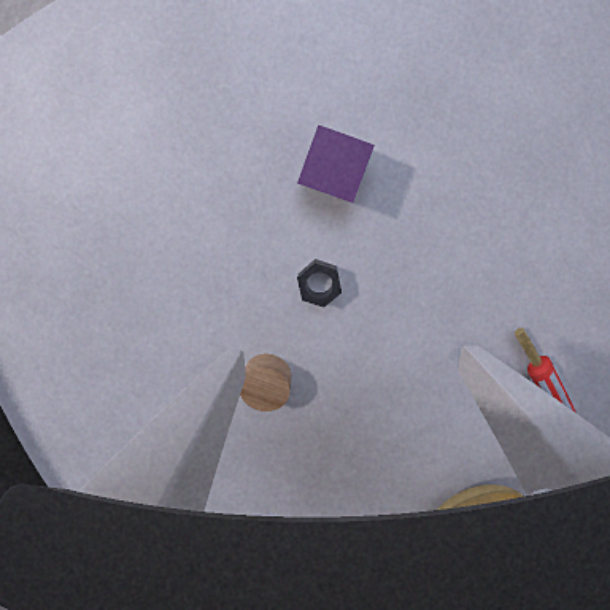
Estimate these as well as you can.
fingers to the block forward along the approach axis (mm) = 97
jaw alignment to the block (mm; positive means right and down) = [-3, -68]
EE vertical move in image to aim at the screwdriver = down
offset to the cylinder, gripper frame (mm; count right and down and forward as positive) = [-49, 71, 108]
the nut sideways distance from gripper (mm; positive means right) = -16
side shift to align with the screwdriver (mm; positive means right) = 155
